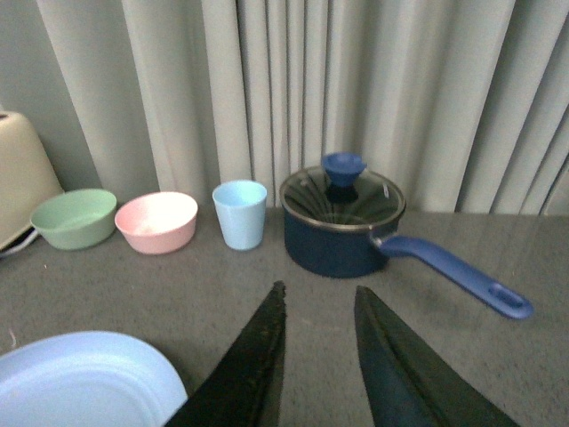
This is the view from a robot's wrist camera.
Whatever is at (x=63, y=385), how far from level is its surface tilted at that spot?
10 deg
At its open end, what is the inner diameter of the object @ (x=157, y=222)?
4.3 in
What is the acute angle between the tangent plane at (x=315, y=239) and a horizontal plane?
81 deg
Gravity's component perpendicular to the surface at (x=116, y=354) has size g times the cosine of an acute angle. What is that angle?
52 deg
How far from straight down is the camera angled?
60 deg
